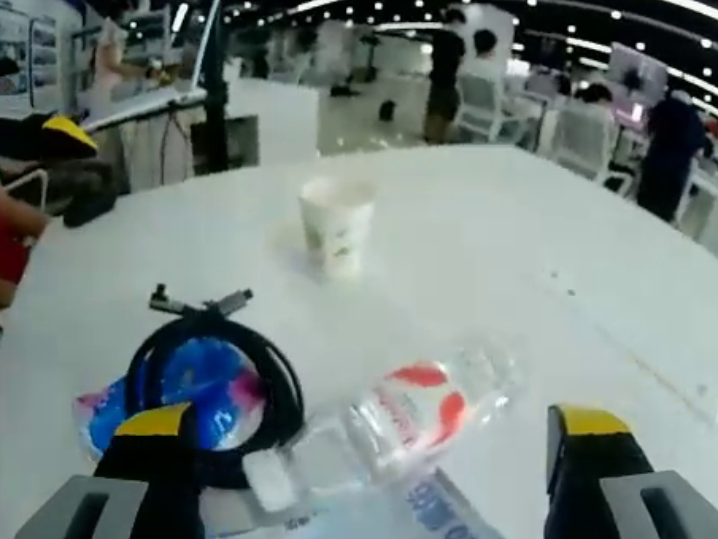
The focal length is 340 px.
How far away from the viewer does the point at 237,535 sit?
118mm

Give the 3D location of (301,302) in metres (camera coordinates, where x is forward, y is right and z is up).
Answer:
(0.289, -0.050, -0.029)

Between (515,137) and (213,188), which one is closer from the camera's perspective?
(213,188)

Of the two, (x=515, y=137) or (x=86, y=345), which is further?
(x=515, y=137)

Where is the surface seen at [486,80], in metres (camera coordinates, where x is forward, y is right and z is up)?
(2.205, 0.992, 1.482)

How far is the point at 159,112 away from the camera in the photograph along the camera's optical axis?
0.495 metres

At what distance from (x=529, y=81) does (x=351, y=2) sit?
3121 mm

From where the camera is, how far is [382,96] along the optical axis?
14.985ft

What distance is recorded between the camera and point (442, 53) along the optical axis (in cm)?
283.0

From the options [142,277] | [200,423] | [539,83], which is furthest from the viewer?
[539,83]

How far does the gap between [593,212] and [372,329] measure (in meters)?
0.550

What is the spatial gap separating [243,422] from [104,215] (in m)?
0.433

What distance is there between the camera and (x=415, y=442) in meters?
0.145

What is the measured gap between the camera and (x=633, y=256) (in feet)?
1.326

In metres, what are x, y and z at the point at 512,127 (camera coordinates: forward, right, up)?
(2.546, 1.334, 1.237)

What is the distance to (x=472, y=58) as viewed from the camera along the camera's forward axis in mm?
2255

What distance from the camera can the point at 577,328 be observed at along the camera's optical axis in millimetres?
273

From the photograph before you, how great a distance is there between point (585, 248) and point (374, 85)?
16.196 feet

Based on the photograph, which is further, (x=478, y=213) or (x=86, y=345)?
(x=478, y=213)

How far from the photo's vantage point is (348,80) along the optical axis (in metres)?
4.617

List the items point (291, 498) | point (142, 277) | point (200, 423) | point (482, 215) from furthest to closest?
point (482, 215) > point (142, 277) > point (200, 423) > point (291, 498)

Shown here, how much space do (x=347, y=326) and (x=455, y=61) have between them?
3.346 m

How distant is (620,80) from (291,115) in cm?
272.9
